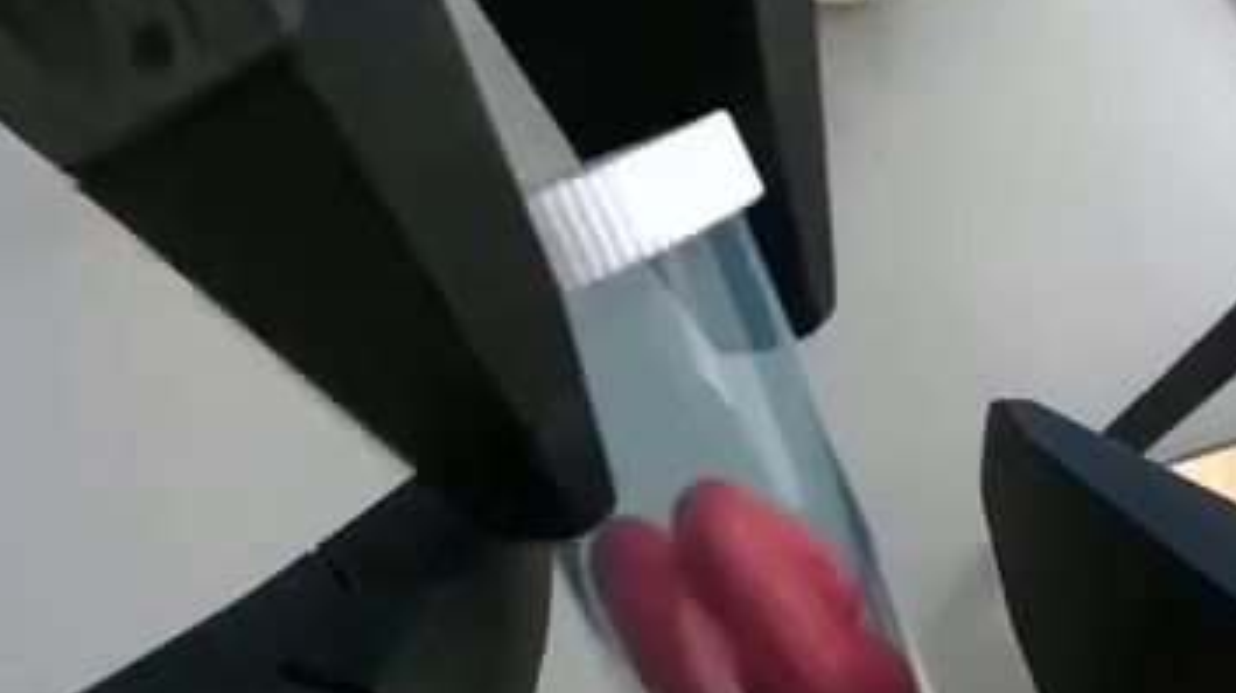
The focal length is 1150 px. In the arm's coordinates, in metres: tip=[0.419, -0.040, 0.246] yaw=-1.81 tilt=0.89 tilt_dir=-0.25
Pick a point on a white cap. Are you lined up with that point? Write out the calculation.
White cap: pixel (670, 187)
Where the gripper would land if it went straight down: (794, 464)
Offset right in the image: about -0.012 m
Offset up in the image: about 0.003 m
Image right, in the arm's axes = (cos(yaw), sin(yaw)) = (cos(-1.81), sin(-1.81)) = (-0.237, -0.972)
Image up, in the arm's axes = (-sin(yaw), cos(yaw)) = (0.972, -0.237)
Move = offset right * image right + offset up * image up = -0.012 * (-0.237, -0.972) + 0.003 * (0.972, -0.237) = (0.006, 0.011) m
Goal = tip + move = (0.419, -0.040) + (0.006, 0.011) = (0.425, -0.029) m
Distance to move = sqrt(0.006^2 + 0.011^2) = 0.013 m
Lined up (within 0.02 m)? 0.013 < 0.02, so yes
